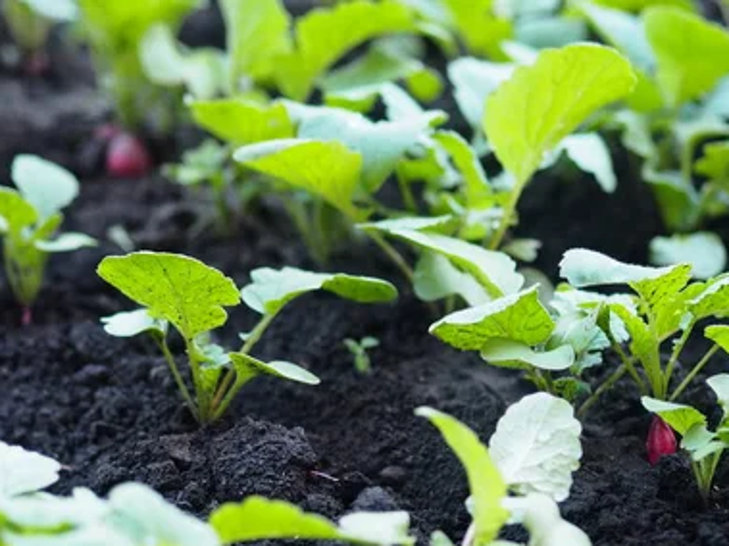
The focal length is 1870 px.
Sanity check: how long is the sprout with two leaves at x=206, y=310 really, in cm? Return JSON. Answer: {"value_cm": 10.4}
